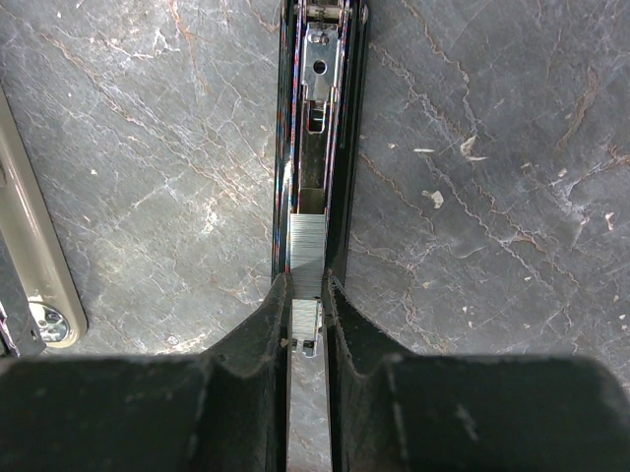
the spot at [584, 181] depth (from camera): 16.0 centimetres
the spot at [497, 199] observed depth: 16.7 centimetres
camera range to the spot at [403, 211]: 17.3 centimetres
